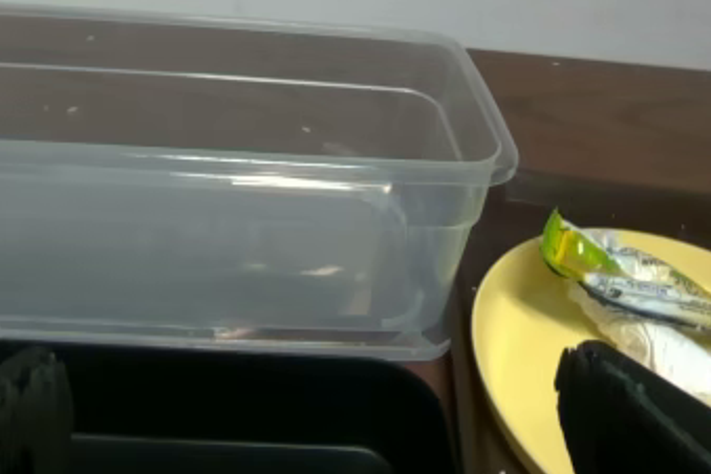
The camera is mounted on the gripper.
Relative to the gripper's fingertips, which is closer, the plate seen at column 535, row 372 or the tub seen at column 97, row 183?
tub
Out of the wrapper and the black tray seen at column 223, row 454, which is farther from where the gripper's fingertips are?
wrapper
